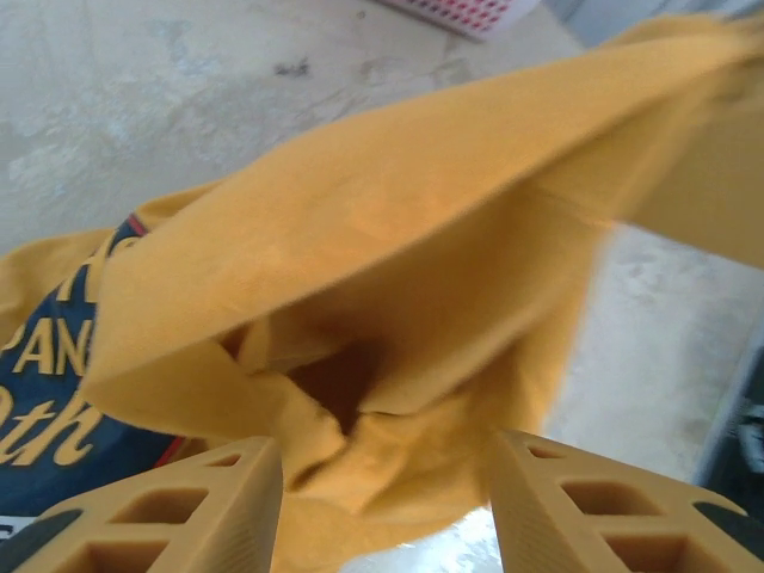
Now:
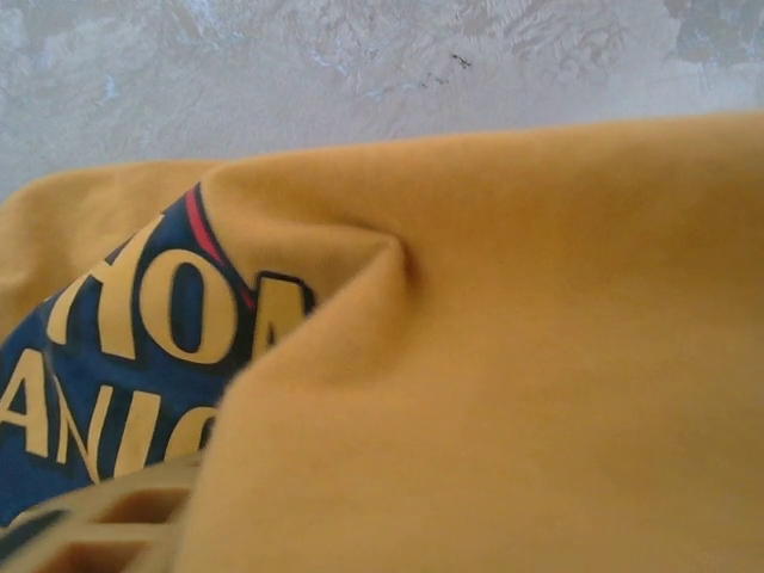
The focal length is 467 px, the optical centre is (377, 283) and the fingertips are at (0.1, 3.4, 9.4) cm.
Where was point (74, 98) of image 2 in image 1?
[32, 197]
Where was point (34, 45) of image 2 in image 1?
[1, 167]
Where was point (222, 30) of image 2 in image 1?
[133, 145]
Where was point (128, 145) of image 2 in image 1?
[73, 223]
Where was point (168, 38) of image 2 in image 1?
[96, 153]
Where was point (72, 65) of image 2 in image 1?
[29, 176]
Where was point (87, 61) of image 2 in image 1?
[40, 173]
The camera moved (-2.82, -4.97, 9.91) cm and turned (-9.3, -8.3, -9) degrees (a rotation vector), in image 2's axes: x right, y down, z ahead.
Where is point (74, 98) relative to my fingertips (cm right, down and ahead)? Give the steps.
Match in image 1: (32, 197)
Lens distortion: small
Corrected for the turn = (32, 197) rotated by (9.3, 8.3, 9) degrees = (135, 80)
Parallax in x = 135 - 74 = 61 px
Pixels from centre = 135 - 377 = -242 px
Depth = (focal length * move right - pixels from centre * move ahead) / parallax = (467 * (-2.82) - (-242) * 9.91) / 61 = (-1316.94 - (-2398.22)) / 61 = 1081.28 / 61 = 17.7 cm
Right of the camera = (x - centre x) * depth / focal length = (74 - 377) * 17.7 / 467 = -11.5 cm
Down from the camera = (y - centre y) * depth / focal length = (98 - 283) * 17.7 / 467 = -7.0 cm
From the fingertips = (right, down, depth) - fingertips = (-11.5, -7.0, 17.7) - (0.1, 3.4, 9.4) = (-11.6, -10.4, 8.3) cm
Between the fingers? no
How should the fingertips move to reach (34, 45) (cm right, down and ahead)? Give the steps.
Match in image 1: (1, 167)
Lens distortion: small
Corrected for the turn = (1, 167) rotated by (9.3, 8.3, 9) degrees = (109, 47)
Parallax in x = 109 - 34 = 75 px
Pixels from centre = 109 - 377 = -268 px
Depth = (focal length * move right - pixels from centre * move ahead) / parallax = (467 * (-2.82) - (-268) * 9.91) / 75 = (-1316.94 - (-2655.88)) / 75 = 1338.94 / 75 = 17.9 cm
Right of the camera: about -13.3 cm
Down from the camera: about -9.2 cm
From the fingertips = (right, down, depth) - fingertips = (-13.3, -9.2, 17.9) - (0.1, 3.4, 9.4) = (-13.4, -12.6, 8.5) cm
Between the fingers? no
